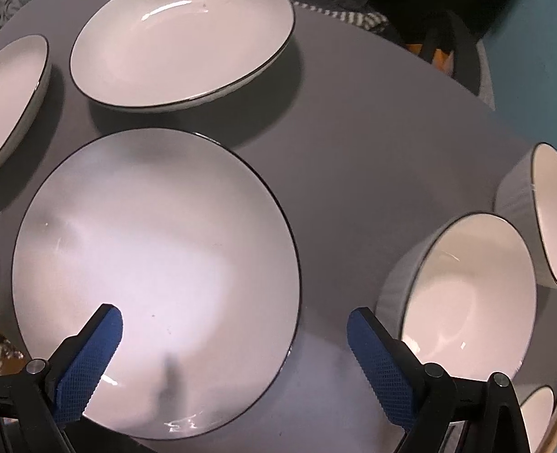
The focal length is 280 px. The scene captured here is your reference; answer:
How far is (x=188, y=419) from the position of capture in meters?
0.126

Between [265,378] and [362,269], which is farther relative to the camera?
[362,269]

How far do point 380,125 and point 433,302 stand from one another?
137mm

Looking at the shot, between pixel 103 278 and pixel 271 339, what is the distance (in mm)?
113

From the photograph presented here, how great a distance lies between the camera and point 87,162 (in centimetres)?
14.7

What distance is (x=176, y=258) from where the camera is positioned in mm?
160

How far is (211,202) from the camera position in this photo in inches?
6.23

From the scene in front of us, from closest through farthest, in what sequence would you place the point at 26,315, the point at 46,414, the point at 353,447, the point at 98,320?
the point at 46,414 → the point at 98,320 → the point at 26,315 → the point at 353,447

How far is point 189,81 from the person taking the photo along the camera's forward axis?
17.6 cm

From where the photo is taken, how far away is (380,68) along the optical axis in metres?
0.214

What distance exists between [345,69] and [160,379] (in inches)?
10.56

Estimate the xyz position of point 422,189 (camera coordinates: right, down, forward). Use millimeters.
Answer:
(112, -28, 194)

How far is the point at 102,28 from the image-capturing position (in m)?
0.167

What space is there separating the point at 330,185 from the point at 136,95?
5.81 inches

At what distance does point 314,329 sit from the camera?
168 mm

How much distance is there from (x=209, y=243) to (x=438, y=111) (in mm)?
229

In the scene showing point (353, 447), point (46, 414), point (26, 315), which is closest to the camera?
point (46, 414)

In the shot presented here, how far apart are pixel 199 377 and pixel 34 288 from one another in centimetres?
13.1

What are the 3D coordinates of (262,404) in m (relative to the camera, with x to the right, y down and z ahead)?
(-0.006, 0.114, 0.155)

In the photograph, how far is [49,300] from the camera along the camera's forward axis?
0.457 ft

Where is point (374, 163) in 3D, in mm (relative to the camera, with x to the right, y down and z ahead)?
(71, -46, 194)

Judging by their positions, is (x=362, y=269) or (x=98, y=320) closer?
(x=98, y=320)

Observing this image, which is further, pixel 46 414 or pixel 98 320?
pixel 98 320
